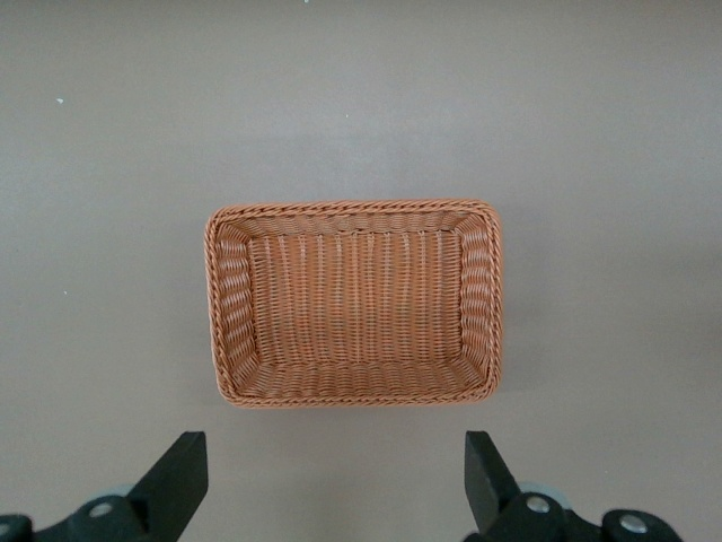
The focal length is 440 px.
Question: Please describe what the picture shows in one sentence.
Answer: The picture shows an empty, rectangular woven basket on a plain grey surface, with the two dark fingers of a gripper visible at the bottom edge.

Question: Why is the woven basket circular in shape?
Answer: The woven basket is not circular; it is rectangular.

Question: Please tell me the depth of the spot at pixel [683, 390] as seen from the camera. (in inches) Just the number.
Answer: 23

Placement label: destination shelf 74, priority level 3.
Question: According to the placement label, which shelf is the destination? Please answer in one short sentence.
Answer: The destination is shelf 74.

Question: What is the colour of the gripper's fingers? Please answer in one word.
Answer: Black

